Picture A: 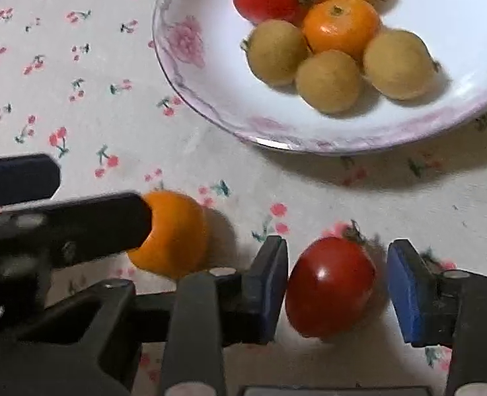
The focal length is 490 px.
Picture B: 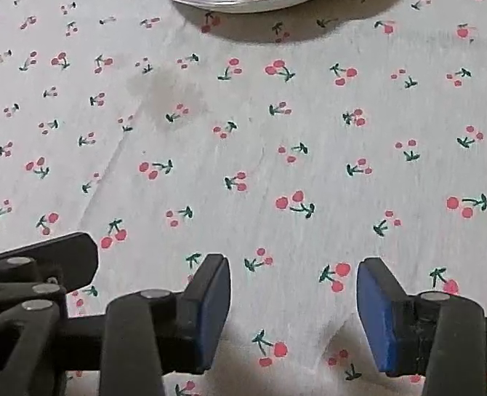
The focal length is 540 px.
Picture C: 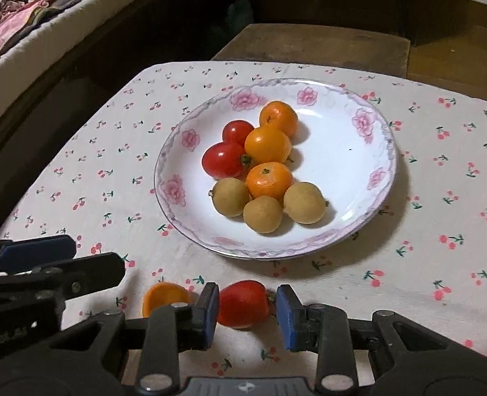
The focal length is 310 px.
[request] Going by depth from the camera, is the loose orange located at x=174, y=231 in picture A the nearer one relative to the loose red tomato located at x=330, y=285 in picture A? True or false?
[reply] False.
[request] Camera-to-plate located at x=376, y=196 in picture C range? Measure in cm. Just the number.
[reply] 19
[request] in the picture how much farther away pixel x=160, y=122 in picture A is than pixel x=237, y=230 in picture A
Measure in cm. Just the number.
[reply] 3
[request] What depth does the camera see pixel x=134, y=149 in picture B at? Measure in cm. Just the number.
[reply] 30
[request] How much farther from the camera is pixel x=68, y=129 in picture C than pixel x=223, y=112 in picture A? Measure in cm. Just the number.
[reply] 23
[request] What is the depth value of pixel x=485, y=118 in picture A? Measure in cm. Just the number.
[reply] 19
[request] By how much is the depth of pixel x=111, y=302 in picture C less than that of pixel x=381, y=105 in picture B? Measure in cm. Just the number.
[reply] 6
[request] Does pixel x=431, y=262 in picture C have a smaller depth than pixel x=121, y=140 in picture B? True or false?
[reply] True.
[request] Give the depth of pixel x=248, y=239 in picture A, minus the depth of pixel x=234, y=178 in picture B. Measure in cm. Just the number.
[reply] -8
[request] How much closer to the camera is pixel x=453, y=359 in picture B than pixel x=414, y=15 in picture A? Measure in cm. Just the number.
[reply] 14
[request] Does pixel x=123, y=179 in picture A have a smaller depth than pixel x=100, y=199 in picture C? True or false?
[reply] True.
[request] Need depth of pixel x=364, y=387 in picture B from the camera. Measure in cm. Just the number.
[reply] 21
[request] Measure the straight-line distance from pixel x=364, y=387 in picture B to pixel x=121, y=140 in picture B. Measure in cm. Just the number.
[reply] 19
